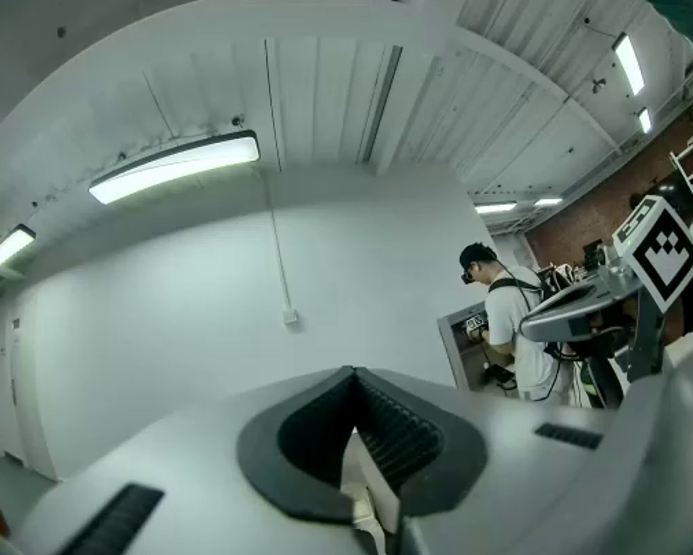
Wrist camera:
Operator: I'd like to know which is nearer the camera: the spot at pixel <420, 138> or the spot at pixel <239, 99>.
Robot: spot at pixel <239, 99>
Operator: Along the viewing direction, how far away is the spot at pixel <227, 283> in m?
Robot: 1.3
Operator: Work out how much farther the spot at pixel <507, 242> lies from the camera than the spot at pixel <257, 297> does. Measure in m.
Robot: 2.9
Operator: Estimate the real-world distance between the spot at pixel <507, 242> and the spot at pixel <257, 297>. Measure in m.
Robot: 5.3
